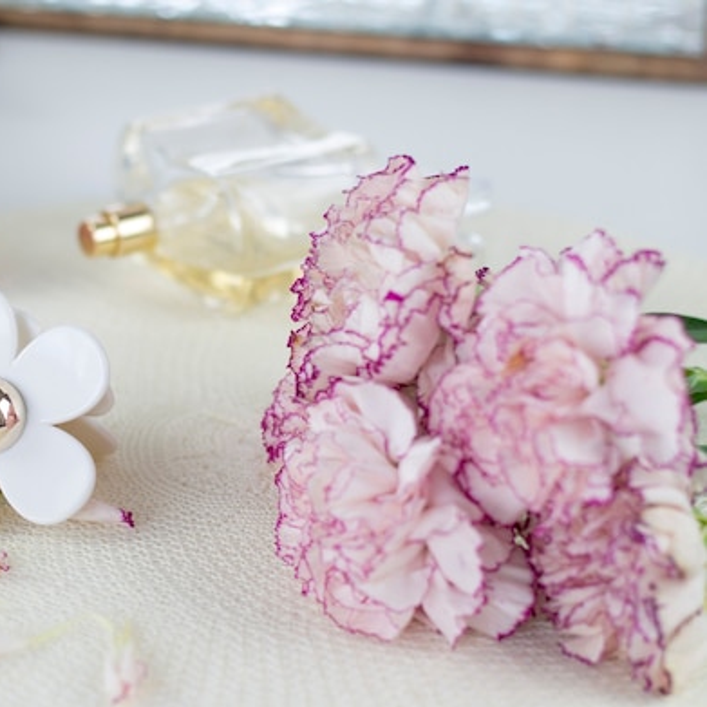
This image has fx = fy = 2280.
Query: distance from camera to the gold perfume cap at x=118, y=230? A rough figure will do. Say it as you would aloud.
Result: twenty-eight inches
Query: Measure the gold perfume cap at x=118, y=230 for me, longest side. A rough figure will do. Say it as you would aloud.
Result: one inch
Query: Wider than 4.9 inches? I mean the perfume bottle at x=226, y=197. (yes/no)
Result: no
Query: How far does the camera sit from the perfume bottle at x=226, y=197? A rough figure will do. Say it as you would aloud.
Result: twenty-eight inches
